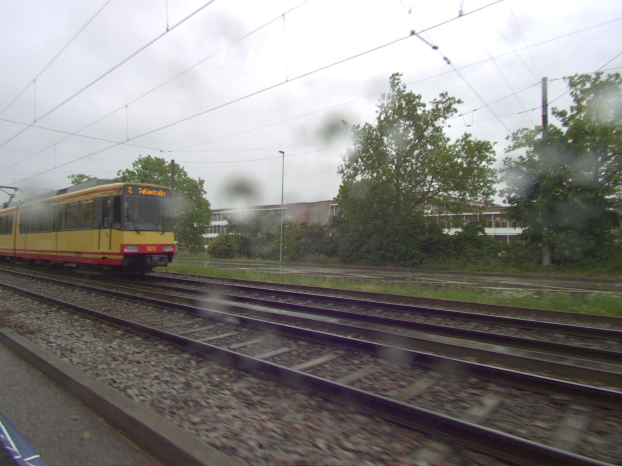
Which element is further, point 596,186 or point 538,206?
point 538,206

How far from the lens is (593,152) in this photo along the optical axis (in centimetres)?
2394

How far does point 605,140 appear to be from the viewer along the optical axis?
2010 cm

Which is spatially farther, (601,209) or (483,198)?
(483,198)

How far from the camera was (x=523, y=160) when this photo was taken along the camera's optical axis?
2498 centimetres

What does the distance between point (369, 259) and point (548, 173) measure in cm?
1283

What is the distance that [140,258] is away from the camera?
12710mm

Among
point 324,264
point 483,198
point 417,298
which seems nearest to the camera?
point 417,298

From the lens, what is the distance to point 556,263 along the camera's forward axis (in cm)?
2643

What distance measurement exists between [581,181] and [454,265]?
8690mm

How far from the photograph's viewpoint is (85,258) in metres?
14.7

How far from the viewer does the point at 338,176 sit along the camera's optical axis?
1272 inches

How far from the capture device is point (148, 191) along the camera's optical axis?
13.1 metres

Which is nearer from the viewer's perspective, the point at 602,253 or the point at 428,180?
the point at 602,253

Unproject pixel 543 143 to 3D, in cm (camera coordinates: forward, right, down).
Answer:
(2285, 1365, -514)

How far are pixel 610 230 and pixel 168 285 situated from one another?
78.1 ft

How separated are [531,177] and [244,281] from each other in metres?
19.1

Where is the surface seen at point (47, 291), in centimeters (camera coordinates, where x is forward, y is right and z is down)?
(1214, -829, 180)

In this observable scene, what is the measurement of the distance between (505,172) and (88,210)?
87.5 ft

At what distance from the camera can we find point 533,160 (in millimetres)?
24706

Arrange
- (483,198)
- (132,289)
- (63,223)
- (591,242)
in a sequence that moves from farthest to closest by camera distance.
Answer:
(483,198), (591,242), (63,223), (132,289)

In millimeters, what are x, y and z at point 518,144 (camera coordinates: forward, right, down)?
(25903, 13779, -5705)

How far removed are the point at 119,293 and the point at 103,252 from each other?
9.18ft
